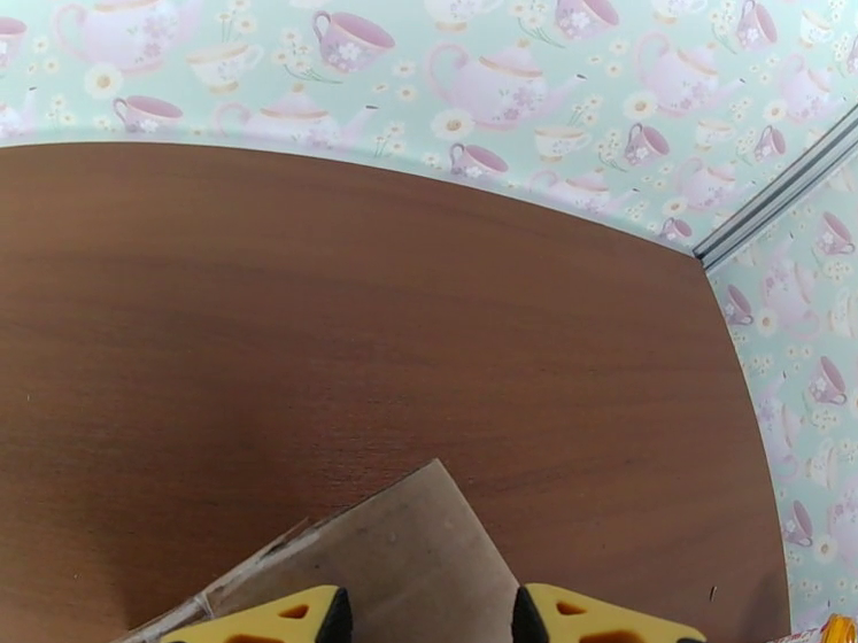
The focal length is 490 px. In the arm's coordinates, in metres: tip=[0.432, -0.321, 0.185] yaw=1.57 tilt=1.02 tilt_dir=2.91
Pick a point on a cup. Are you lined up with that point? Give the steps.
Cup: pixel (218, 66)
Where the gripper would land if lowered vertically: (321, 596)
Error right in the image ~ -0.146 m
Error up in the image ~ 0.348 m
Image right, in the arm's axes = (cos(yaw), sin(yaw)) = (cos(1.57), sin(1.57)) = (0.001, 1.000)
Image up, in the arm's axes = (-sin(yaw), cos(yaw)) = (-1.000, 0.001)
Move = error right * image right + error up * image up = -0.146 * (0.001, 1.000) + 0.348 * (-1.000, 0.001) = (-0.348, -0.146) m
Target = tip + move = (0.432, -0.321) + (-0.348, -0.146) = (0.084, -0.467) m
Distance to move = sqrt((-0.348)**2 + (-0.146)**2) = 0.377 m
Lined up (within 0.02 m)? 0.377 >= 0.02, so no
